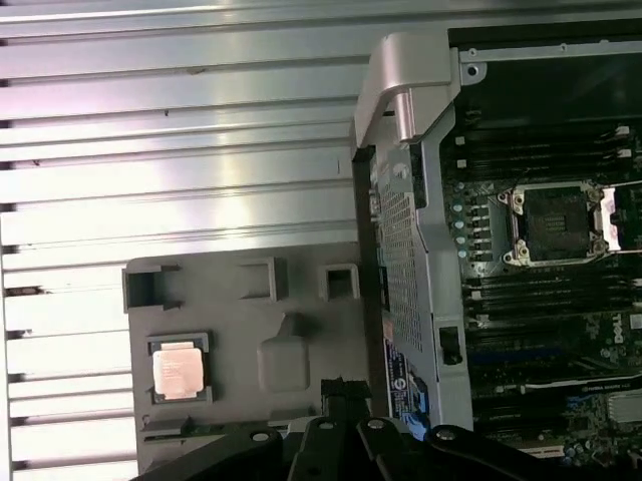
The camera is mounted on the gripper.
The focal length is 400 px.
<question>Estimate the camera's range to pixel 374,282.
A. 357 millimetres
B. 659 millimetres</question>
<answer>A</answer>
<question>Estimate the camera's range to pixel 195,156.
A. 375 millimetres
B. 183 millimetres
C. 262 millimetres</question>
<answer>A</answer>
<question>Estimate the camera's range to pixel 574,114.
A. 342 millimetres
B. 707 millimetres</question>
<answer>A</answer>
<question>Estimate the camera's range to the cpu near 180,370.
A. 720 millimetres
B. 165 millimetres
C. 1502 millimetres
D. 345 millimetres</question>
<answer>D</answer>
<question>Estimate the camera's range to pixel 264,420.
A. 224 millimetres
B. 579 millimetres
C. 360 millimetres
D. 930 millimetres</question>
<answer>C</answer>
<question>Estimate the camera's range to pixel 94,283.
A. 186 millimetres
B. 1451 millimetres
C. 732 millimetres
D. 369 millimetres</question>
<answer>D</answer>
